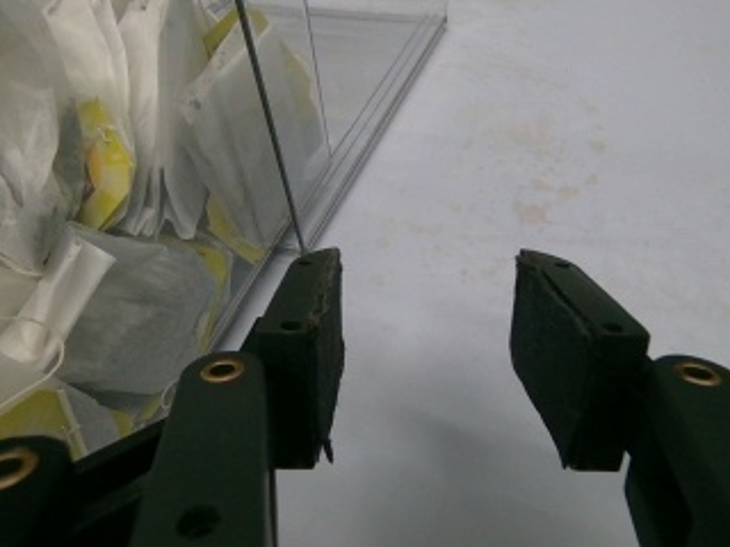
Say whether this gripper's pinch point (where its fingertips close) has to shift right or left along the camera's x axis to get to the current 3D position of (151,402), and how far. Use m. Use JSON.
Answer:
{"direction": "left", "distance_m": 0.062}

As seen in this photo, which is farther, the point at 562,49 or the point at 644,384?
the point at 562,49

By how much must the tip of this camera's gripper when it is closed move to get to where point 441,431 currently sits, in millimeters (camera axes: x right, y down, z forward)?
(6, 34, 13)

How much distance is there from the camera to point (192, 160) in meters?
0.119

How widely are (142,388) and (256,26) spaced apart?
0.289ft

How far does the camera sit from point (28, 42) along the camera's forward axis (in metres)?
0.094

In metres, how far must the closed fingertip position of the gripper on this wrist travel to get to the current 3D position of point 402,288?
0.045

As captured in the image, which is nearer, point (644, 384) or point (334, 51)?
point (644, 384)

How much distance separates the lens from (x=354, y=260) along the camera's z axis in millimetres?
166

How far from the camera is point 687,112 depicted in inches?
7.99

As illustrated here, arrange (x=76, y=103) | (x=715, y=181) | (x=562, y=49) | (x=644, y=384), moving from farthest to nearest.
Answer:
(x=562, y=49) → (x=715, y=181) → (x=76, y=103) → (x=644, y=384)

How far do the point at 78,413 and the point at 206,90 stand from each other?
0.073 m

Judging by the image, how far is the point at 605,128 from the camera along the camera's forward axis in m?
0.200

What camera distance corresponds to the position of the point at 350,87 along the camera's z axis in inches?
9.40

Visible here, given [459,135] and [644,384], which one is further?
[459,135]

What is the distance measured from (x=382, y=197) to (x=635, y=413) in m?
0.129

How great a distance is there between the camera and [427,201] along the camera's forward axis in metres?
0.182

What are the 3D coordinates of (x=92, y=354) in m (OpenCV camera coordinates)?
(-0.056, 0.017, 0.105)

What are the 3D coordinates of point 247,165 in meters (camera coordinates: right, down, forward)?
(-0.032, -0.030, 0.136)

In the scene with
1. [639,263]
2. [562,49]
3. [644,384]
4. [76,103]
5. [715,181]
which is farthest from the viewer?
[562,49]

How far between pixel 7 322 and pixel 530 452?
0.116 m

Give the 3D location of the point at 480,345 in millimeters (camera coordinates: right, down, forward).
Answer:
(33, 21, 140)

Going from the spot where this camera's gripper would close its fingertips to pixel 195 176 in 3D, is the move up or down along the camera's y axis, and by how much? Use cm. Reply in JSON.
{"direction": "up", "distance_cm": 3.0}

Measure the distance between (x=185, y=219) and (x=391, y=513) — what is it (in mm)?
85

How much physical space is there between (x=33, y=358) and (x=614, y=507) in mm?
124

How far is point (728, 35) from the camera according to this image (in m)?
0.243

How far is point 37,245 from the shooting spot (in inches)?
3.70
